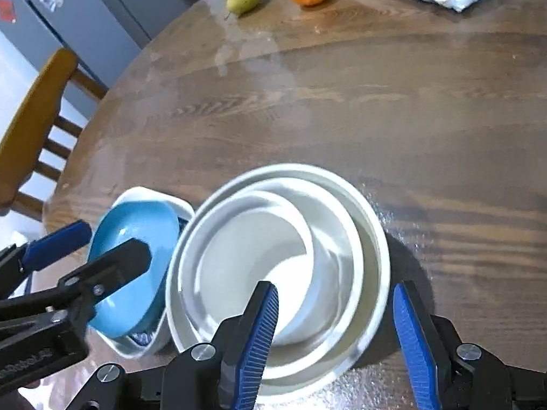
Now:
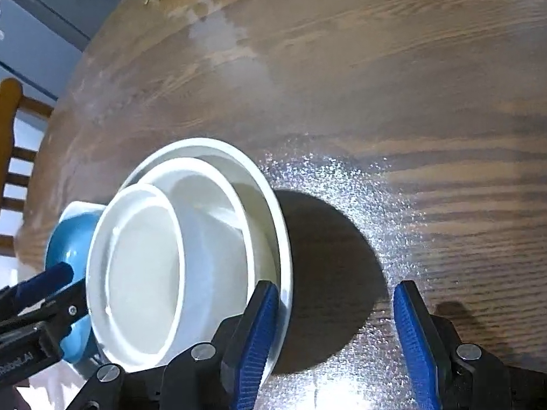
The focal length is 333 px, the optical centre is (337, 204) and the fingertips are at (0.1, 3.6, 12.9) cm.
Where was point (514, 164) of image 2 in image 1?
[537, 232]
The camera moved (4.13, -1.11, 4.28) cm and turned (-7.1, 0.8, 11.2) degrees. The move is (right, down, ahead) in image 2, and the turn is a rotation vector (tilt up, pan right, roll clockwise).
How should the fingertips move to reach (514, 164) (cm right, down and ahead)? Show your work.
Match in image 1: (537, 232)
Lens distortion: too large to triangulate
Depth ≈ 15.0 cm
Right of the camera ≈ 9.0 cm
Down from the camera ≈ -2.0 cm
Offset = (right, down, depth) − fingertips = (9.0, -2.0, 15.0) − (0.1, 3.6, 12.9) = (8.9, -5.6, 2.1) cm
Is that point where the fingertips would close? no
